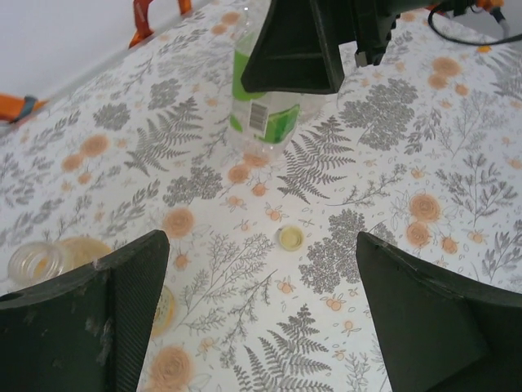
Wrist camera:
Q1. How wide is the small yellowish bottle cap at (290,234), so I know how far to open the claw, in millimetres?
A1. 31 millimetres

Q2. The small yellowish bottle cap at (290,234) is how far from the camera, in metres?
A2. 0.410 metres

